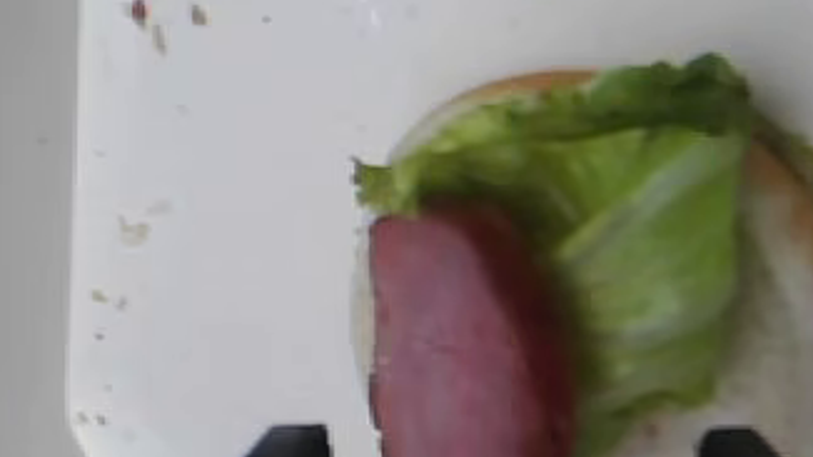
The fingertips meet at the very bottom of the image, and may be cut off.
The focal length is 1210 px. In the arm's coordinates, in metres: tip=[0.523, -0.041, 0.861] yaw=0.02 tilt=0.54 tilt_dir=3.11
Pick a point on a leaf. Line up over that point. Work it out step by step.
Leaf: pixel (649, 213)
Going straight down, the gripper lands at: (719, 253)
Gap right in the picture ≈ -0.009 m
Gap up in the picture ≈ 0.006 m
Picture right, in the arm's axes = (cos(yaw), sin(yaw)) = (cos(0.02), sin(0.02)) = (1.000, 0.020)
Picture up, in the arm's axes = (-sin(yaw), cos(yaw)) = (-0.020, 1.000)
Move = gap right × picture right + gap up × picture up = -0.009 × (1.000, 0.020) + 0.006 × (-0.020, 1.000) = (-0.009, 0.006) m
Goal = tip + move = (0.523, -0.041) + (-0.009, 0.006) = (0.514, -0.035) m
Length of the move = √((-0.009)² + 0.006²) = 0.011 m
Lined up before the move (within 0.02 m)? 0.011 < 0.02, so yes
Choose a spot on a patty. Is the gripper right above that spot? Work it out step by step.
Patty: pixel (467, 383)
Going straight down, the gripper lands at: (719, 253)
Gap right in the picture ≈ -0.033 m
Gap up in the picture ≈ -0.023 m
Picture right, in the arm's axes = (cos(yaw), sin(yaw)) = (cos(0.02), sin(0.02)) = (1.000, 0.020)
Picture up, in the arm's axes = (-sin(yaw), cos(yaw)) = (-0.020, 1.000)
Move = gap right × picture right + gap up × picture up = -0.033 × (1.000, 0.020) + (-0.023) × (-0.020, 1.000) = (-0.033, -0.024) m
Goal = tip + move = (0.523, -0.041) + (-0.033, -0.024) = (0.490, -0.065) m
Length of the move = √((-0.033)² + (-0.024)²) = 0.041 m
Lined up (within 0.02 m)? 0.041 ≥ 0.02, so no
